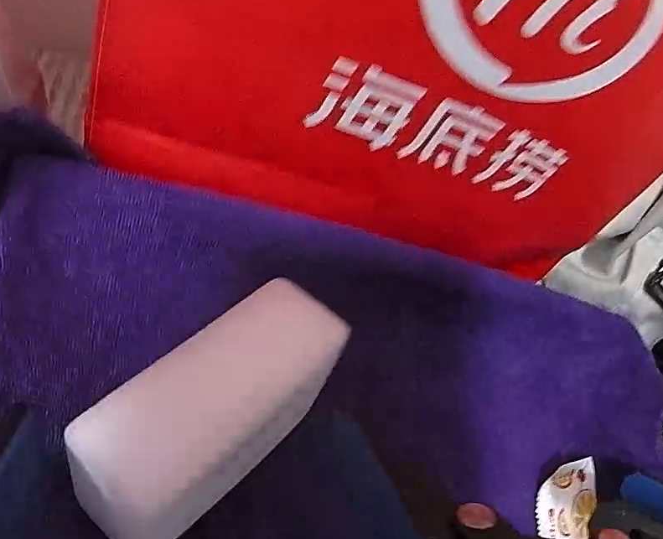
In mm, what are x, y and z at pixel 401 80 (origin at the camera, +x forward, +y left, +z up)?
(143, -22, 54)

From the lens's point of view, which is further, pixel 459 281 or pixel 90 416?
pixel 459 281

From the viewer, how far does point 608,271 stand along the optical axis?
0.27 m

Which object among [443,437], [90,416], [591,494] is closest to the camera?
[90,416]

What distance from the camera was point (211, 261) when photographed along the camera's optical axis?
0.557ft

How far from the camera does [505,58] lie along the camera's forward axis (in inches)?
5.40

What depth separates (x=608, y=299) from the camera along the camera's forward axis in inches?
10.89

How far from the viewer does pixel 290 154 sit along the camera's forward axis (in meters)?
0.17

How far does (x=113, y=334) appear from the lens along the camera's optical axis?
14.9 cm

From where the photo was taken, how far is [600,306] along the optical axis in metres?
0.28

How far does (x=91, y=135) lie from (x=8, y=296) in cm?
6.2

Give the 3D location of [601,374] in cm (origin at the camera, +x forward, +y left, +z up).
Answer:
(26.0, -15.7, -5.6)

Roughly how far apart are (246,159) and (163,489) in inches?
4.23

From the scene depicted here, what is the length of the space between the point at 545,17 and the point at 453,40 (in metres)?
0.03

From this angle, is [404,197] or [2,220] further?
[404,197]

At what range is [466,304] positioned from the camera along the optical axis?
8.85 inches

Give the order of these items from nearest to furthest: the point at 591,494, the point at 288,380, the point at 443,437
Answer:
1. the point at 288,380
2. the point at 443,437
3. the point at 591,494

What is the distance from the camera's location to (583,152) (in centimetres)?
17.3

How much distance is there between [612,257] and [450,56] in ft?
0.64

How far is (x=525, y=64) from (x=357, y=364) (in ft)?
0.41

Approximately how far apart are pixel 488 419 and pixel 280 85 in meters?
0.17

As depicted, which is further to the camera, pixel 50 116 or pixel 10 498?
pixel 50 116

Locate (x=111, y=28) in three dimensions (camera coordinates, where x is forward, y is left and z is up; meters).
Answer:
(0.121, 0.056, 0.067)
